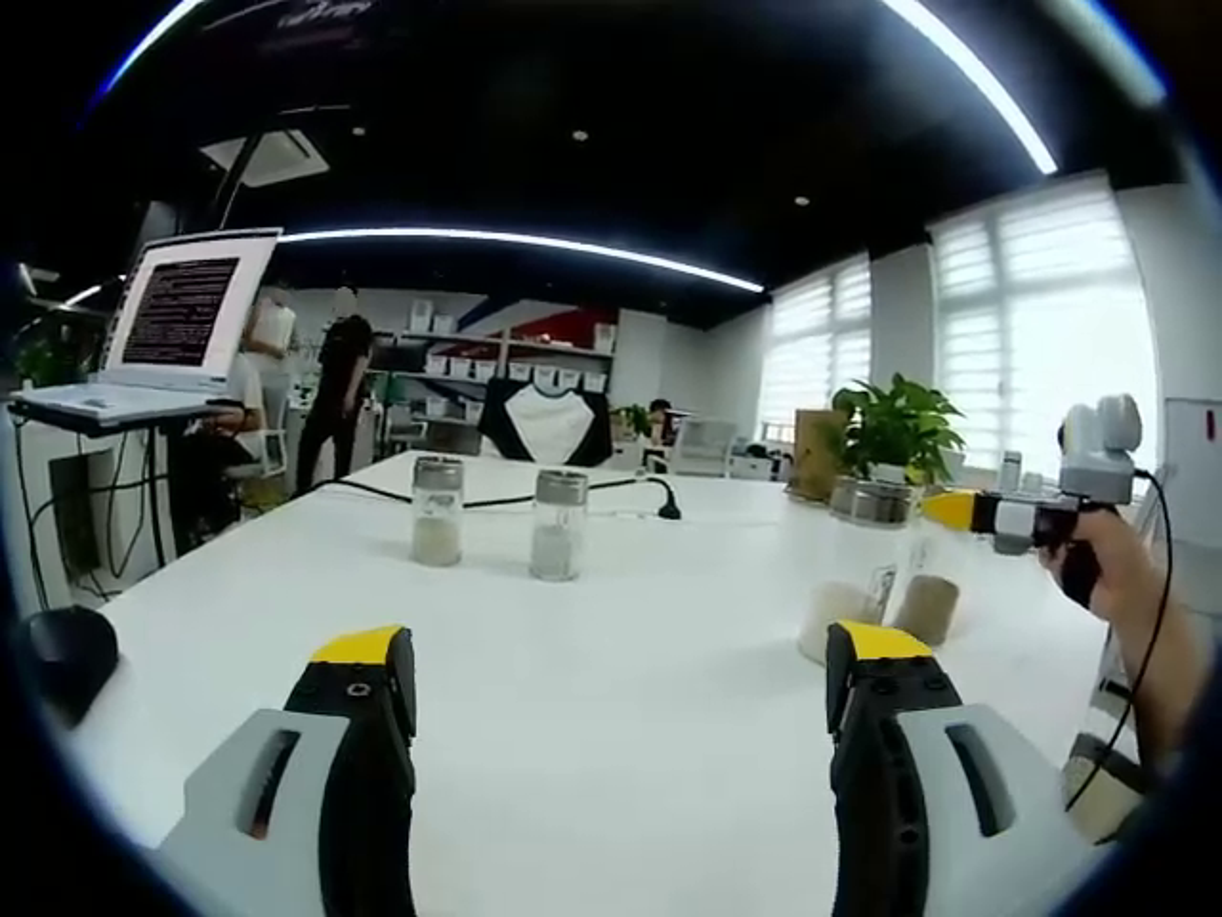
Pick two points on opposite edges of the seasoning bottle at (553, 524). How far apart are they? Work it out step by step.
Physical span ≈ 3.9 cm
Edge pixels: (535, 523), (582, 527)
Span in the image = √((582 − 535)² + (527 − 523)²) = 47 px
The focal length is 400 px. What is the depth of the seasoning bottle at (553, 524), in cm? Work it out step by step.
Depth = focal length × physical span / span in the image = 400 × 3.9 / 47 = 33.2 cm
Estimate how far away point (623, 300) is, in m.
4.979
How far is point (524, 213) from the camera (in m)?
3.074
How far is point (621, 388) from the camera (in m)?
5.010
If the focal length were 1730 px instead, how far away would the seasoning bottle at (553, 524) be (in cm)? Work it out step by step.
Depth = focal length × physical span / span in the image = 1730 × 3.9 / 47 = 143.6 cm
